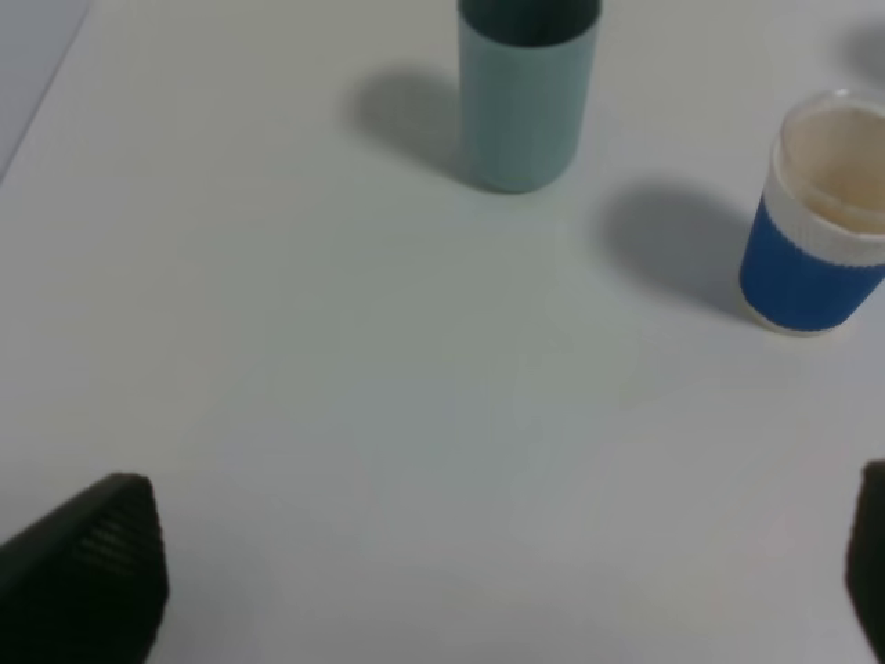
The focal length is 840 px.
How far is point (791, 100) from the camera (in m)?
0.47
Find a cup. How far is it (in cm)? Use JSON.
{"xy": [527, 49], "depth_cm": 35.9}
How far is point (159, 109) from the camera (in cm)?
48.2
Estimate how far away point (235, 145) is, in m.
0.47
